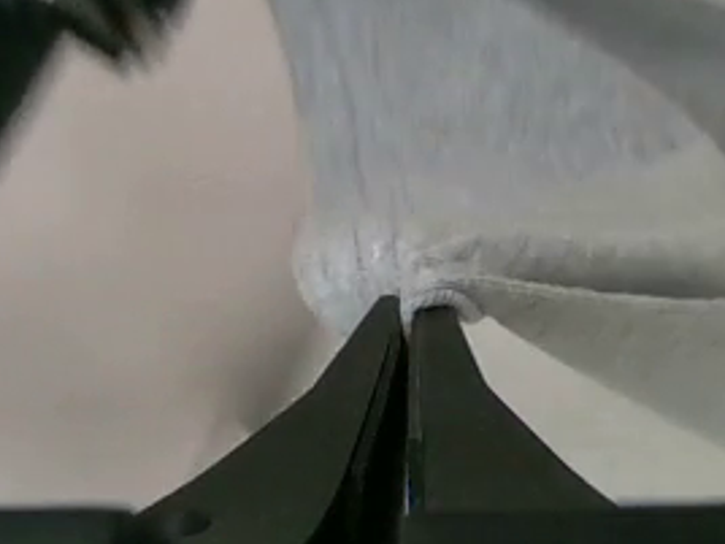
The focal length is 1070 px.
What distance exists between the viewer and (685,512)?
1.33 inches

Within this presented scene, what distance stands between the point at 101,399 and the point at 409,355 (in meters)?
0.75

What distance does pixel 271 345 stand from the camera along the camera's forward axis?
90.1 cm

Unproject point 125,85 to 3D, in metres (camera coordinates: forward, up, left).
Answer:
(0.790, 0.138, 0.173)

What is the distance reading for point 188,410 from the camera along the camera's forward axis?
2.873ft

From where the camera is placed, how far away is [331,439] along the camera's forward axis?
96 millimetres

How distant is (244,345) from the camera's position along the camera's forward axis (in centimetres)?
88.9

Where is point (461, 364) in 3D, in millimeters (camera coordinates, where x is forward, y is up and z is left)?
(117, -10, -11)

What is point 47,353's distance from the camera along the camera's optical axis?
0.80 meters

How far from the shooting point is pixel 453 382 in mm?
110

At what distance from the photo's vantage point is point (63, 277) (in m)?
0.80

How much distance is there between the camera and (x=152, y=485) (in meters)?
0.87

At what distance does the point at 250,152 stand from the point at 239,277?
10.1 centimetres

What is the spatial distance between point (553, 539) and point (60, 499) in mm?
850

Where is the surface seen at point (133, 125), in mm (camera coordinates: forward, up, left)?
(800, 109, 169)

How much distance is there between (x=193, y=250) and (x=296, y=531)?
78.3 centimetres
